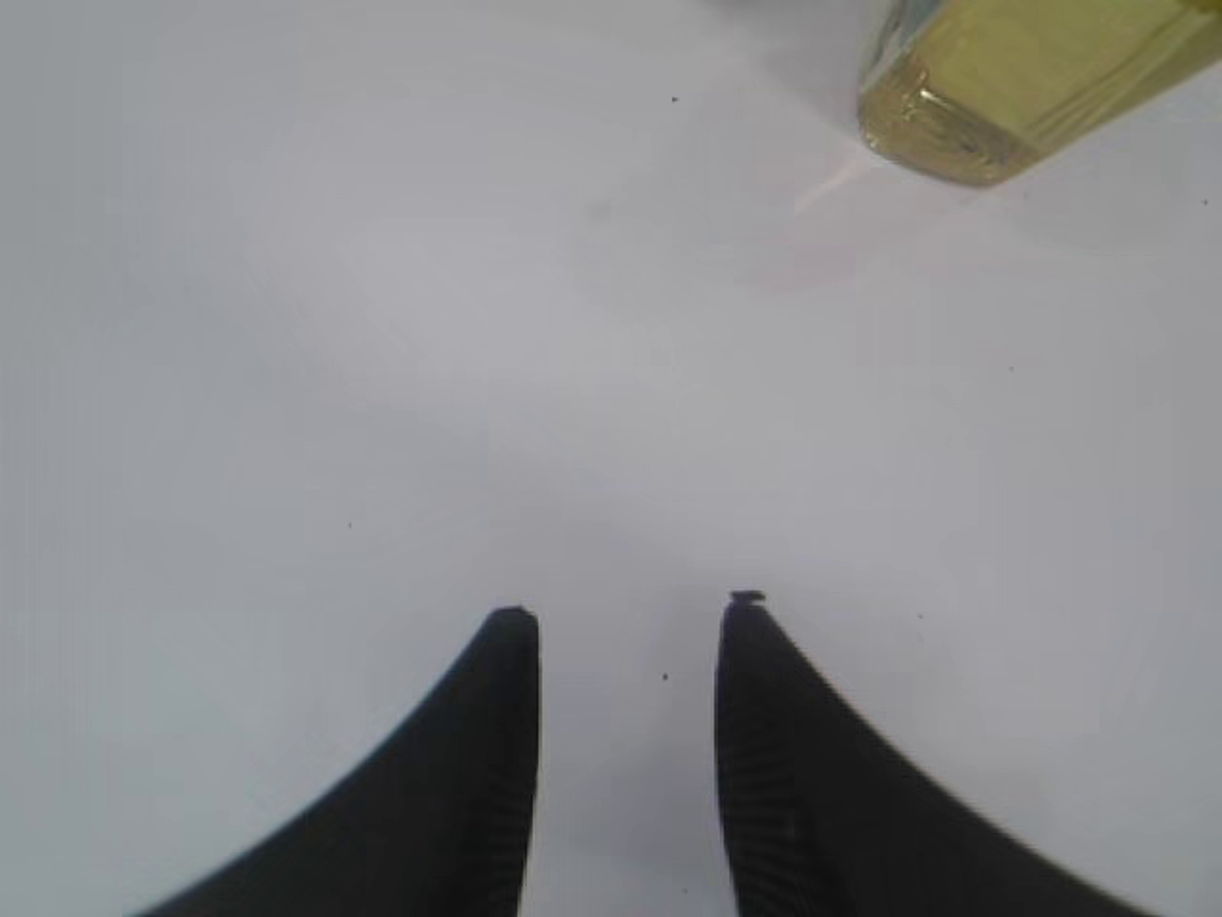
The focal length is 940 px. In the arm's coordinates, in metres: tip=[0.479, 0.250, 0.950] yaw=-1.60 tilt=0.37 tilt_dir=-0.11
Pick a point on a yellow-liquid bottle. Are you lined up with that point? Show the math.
Yellow-liquid bottle: at (978, 86)
Going straight down, the gripper lands at: (604, 527)
Error right in the image ≈ 0.101 m
Error up in the image ≈ 0.126 m
Image right, in the arm's axes = (cos(yaw), sin(yaw)) = (cos(-1.60), sin(-1.60)) = (-0.029, -1.000)
Image up, in the arm's axes = (-sin(yaw), cos(yaw)) = (1.000, -0.029)
Move = error right × image right + error up × image up = 0.101 × (-0.029, -1.000) + 0.126 × (1.000, -0.029) = (0.123, -0.105) m
Target = tip + move = (0.479, 0.250) + (0.123, -0.105) = (0.602, 0.145) m
Distance to move = √(0.123² + (-0.105)²) = 0.162 m
Lined up (within 0.02 m)? 0.162 ≥ 0.02, so no
